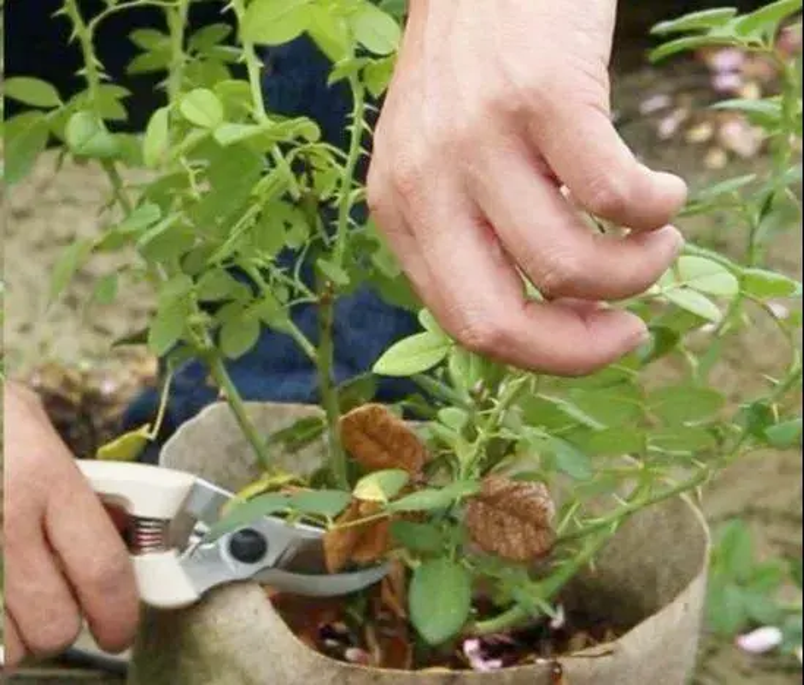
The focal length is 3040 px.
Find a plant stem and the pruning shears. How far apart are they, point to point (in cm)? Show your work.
Plant stem: pixel (330, 384), depth ≈ 129.9 cm
Pruning shears: pixel (218, 559), depth ≈ 124.3 cm
Offset across the image ≈ 8.4 cm
Depth offset = 129.9 - 124.3 = 5.6 cm
Straight-line distance = sqrt(offset across the image^2 + depth offset^2) = sqrt(8.4^2 + 5.6^2) = 10.1 cm
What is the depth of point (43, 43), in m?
1.789
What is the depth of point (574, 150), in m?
1.058
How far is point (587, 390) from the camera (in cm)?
124.9
